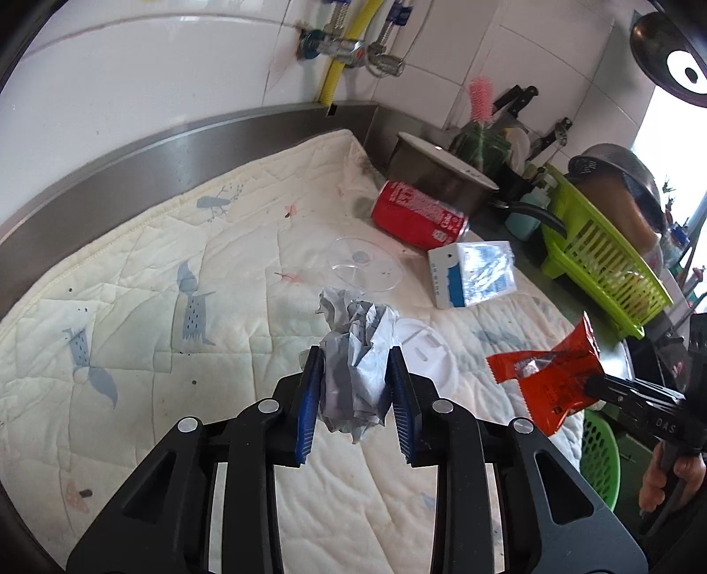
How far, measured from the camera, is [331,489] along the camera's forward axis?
13.8cm

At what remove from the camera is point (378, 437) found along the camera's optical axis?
171 mm

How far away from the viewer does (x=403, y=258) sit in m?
0.317

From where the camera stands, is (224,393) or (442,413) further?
(224,393)

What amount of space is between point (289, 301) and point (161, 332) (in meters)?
0.112

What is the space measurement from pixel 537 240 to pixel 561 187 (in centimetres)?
15.2

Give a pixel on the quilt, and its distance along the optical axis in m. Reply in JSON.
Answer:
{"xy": [146, 309], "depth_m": 0.173}

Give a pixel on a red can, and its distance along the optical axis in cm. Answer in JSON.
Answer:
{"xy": [417, 214], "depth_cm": 29.5}

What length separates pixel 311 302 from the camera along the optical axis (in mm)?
236

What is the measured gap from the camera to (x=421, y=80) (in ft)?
1.349

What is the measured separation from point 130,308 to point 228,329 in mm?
92

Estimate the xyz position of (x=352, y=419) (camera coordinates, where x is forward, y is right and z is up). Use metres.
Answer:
(0.104, -0.001, -0.056)

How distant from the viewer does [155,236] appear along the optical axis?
185mm

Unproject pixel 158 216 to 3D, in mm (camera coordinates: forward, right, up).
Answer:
(182, -167, 59)

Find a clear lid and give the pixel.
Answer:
(364, 264)

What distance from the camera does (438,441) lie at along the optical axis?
0.067 metres

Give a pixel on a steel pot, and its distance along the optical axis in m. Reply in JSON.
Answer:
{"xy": [442, 176], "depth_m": 0.337}

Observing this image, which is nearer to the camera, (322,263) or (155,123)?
(155,123)

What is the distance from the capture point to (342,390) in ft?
0.344

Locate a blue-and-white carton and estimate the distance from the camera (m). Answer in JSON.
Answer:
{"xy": [473, 273], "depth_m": 0.253}

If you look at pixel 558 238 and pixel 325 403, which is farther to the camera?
pixel 558 238

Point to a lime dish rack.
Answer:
(605, 260)

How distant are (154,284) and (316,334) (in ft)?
0.493
